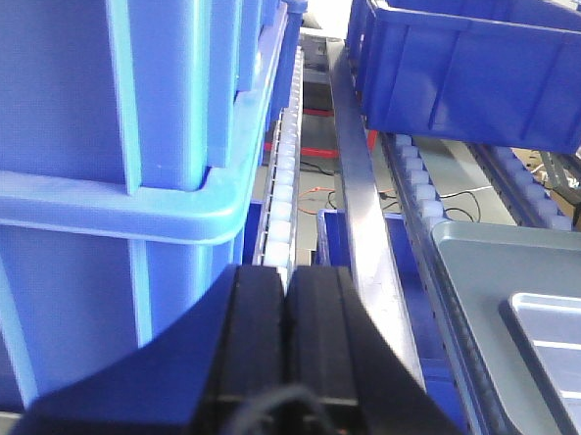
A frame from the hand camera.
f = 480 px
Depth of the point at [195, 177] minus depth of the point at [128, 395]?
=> 6.0in
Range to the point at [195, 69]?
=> 7.6in
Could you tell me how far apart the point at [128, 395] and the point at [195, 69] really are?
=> 6.0in
